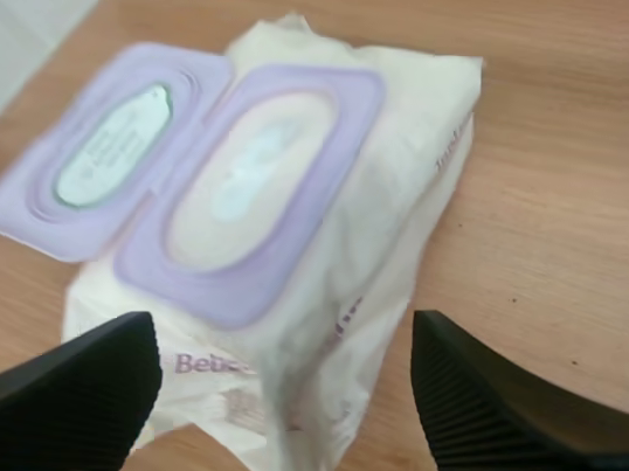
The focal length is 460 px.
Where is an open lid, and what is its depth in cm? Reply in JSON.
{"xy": [101, 150], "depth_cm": 18.8}
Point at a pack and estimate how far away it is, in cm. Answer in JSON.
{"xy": [416, 150], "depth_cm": 17.2}
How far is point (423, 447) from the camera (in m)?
0.18
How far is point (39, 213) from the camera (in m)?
0.17
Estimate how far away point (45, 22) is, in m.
0.33
